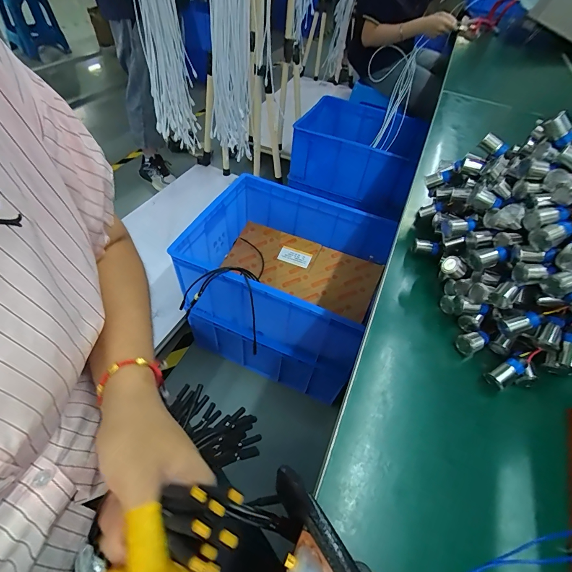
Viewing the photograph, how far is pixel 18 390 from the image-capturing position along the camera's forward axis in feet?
0.65

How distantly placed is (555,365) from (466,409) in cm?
9.0

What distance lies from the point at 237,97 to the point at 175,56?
254 millimetres

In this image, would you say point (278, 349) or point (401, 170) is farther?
point (401, 170)

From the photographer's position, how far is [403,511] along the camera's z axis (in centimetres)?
24.6

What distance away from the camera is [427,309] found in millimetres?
383

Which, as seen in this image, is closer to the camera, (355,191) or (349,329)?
(349,329)

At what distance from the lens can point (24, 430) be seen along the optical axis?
0.21 meters

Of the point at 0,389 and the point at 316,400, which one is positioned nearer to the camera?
the point at 0,389

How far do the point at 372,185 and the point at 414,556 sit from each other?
1.17m

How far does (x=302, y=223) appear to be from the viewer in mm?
1019

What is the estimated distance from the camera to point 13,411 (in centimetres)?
19.9

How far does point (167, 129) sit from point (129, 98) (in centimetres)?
42.9

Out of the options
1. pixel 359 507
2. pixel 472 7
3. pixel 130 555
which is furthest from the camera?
pixel 472 7

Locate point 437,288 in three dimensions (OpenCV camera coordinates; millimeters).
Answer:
(183, 3, 393)

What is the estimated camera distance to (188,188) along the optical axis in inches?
62.69

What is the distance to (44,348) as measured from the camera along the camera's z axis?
0.21m

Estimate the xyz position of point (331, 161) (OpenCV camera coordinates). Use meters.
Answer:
(0.177, -0.484, 1.253)

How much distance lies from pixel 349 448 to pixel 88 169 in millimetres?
328

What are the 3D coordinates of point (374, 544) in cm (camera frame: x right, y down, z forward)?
(6.3, 18.3, 23.2)

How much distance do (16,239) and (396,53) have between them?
1.71m

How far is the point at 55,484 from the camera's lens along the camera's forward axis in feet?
0.86

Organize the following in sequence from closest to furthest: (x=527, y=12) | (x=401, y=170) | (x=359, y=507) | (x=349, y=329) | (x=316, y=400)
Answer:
(x=359, y=507) < (x=349, y=329) < (x=316, y=400) < (x=401, y=170) < (x=527, y=12)
